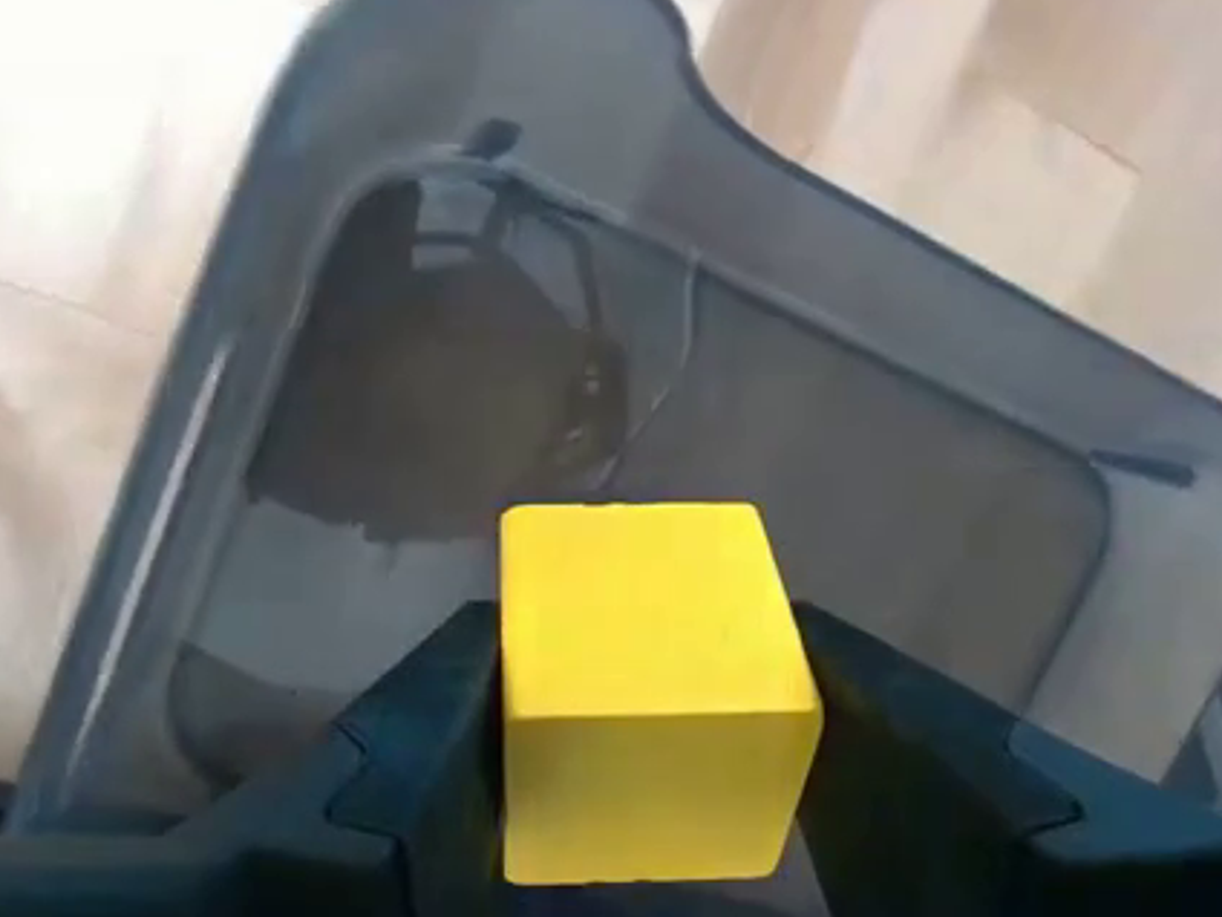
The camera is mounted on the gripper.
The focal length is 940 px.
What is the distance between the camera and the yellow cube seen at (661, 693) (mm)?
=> It's about 86 millimeters away.
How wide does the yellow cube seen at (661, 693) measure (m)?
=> It's about 0.029 meters across.
